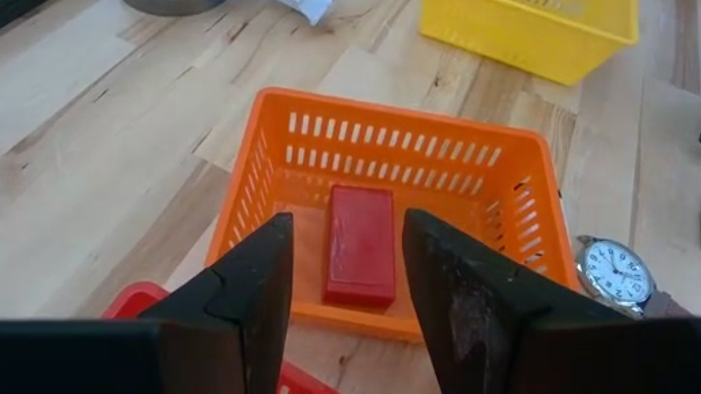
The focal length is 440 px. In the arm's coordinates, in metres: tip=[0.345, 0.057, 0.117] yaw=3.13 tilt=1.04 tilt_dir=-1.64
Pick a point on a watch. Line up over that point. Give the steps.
Watch: pixel (615, 276)
Going straight down, the gripper lands at: (311, 366)
Offset right in the picture ≈ 0.168 m
Offset up in the picture ≈ 0.047 m
Picture right, in the arm's axes = (cos(yaw), sin(yaw)) = (cos(3.13), sin(3.13)) = (-1.000, 0.012)
Picture up, in the arm's axes = (-sin(yaw), cos(yaw)) = (-0.012, -1.000)
Move = offset right · picture right + offset up · picture up = 0.168 · (-1.000, 0.012) + 0.047 · (-0.012, -1.000) = (-0.169, -0.045) m
Target = tip + move = (0.345, 0.057) + (-0.169, -0.045) = (0.176, 0.012) m
Distance to move = √((-0.169)² + (-0.045)²) = 0.175 m
Already lined up (within 0.02 m)? 0.175 ≥ 0.02, so no
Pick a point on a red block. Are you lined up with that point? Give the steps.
Red block: pixel (359, 280)
Going straight down, the gripper lands at: (311, 366)
Offset right in the picture ≈ 0.022 m
Offset up in the picture ≈ 0.035 m
Picture right, in the arm's axes = (cos(yaw), sin(yaw)) = (cos(3.13), sin(3.13)) = (-1.000, 0.012)
Picture up, in the arm's axes = (-sin(yaw), cos(yaw)) = (-0.012, -1.000)
Move = offset right · picture right + offset up · picture up = 0.022 · (-1.000, 0.012) + 0.035 · (-0.012, -1.000) = (-0.022, -0.035) m
Target = tip + move = (0.345, 0.057) + (-0.022, -0.035) = (0.323, 0.022) m
Distance to move = √((-0.022)² + (-0.035)²) = 0.041 m
Lined up (within 0.02 m)? 0.041 ≥ 0.02, so no
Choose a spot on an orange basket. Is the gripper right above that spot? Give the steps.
Orange basket: pixel (464, 169)
Going straight down, the gripper lands at: (311, 366)
Offset right in the picture ≈ 0.086 m
Offset up in the picture ≈ 0.100 m
Picture right, in the arm's axes = (cos(yaw), sin(yaw)) = (cos(3.13), sin(3.13)) = (-1.000, 0.012)
Picture up, in the arm's axes = (-sin(yaw), cos(yaw)) = (-0.012, -1.000)
Move = offset right · picture right + offset up · picture up = 0.086 · (-1.000, 0.012) + 0.100 · (-0.012, -1.000) = (-0.087, -0.099) m
Target = tip + move = (0.345, 0.057) + (-0.087, -0.099) = (0.258, -0.042) m
Distance to move = √((-0.087)² + (-0.099)²) = 0.132 m
Lined up (within 0.02 m)? 0.132 ≥ 0.02, so no
